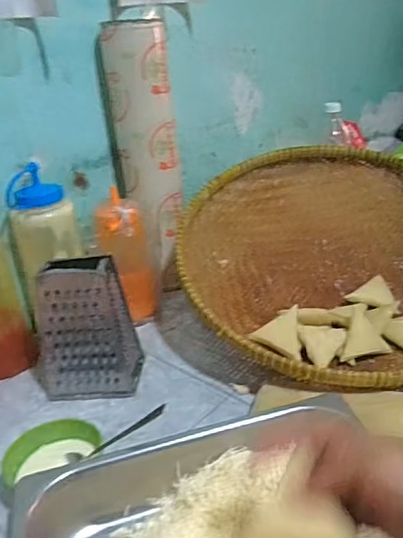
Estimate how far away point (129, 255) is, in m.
0.74
